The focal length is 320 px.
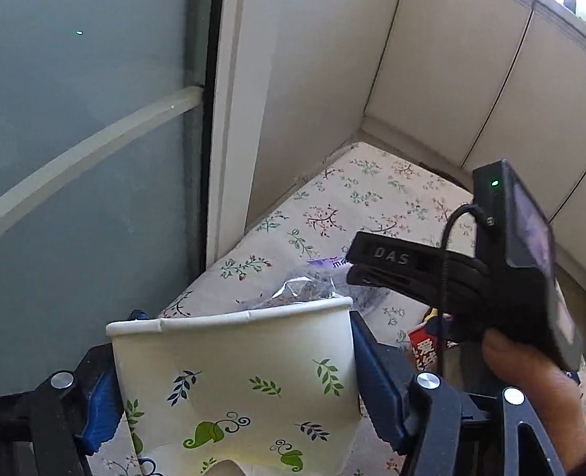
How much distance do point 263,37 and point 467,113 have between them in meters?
0.920

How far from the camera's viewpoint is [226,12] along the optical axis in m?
0.160

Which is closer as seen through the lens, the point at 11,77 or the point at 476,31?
the point at 11,77

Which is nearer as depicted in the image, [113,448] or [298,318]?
[298,318]

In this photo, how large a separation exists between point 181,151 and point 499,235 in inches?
8.93

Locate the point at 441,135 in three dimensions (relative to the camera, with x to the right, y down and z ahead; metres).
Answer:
(0.514, -0.340, 0.971)

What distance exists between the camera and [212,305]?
0.974 ft

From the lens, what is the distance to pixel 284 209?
1.346ft

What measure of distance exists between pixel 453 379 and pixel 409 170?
1.458 ft

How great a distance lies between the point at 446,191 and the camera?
1.650 ft

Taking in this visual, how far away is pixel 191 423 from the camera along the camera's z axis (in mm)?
82

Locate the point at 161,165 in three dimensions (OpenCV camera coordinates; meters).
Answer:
(-0.098, -0.055, 0.223)

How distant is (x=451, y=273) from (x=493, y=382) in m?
0.061

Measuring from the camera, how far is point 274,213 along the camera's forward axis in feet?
1.333

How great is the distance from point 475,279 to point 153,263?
26.2 centimetres

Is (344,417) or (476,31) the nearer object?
(344,417)

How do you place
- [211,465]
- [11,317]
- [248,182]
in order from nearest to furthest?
[211,465], [11,317], [248,182]

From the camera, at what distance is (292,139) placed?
67.8 centimetres

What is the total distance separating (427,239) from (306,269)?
20.8 cm

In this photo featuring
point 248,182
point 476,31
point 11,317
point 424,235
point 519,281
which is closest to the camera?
point 519,281

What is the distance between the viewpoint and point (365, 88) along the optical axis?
3.136 feet

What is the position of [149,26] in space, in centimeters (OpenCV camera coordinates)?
(-7.8, -12.2, 14.2)

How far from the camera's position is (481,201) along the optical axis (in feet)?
0.546
